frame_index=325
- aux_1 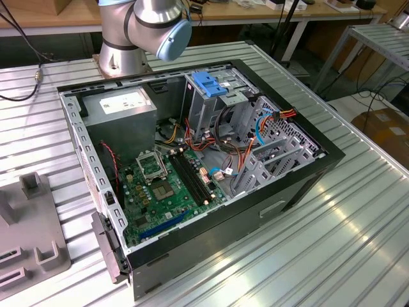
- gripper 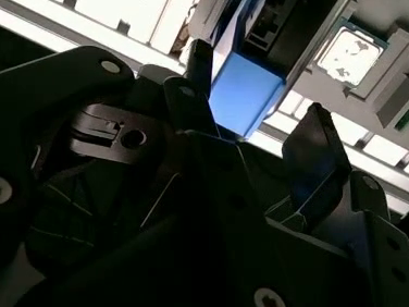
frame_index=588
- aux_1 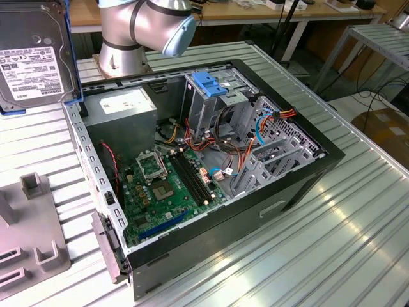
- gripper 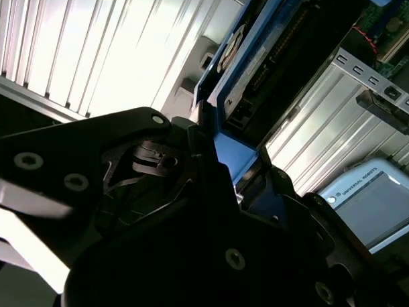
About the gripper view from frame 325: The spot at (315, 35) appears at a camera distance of 13 cm.
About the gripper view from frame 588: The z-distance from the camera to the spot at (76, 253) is 7 cm.
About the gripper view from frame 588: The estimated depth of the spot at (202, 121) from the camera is 14 cm.
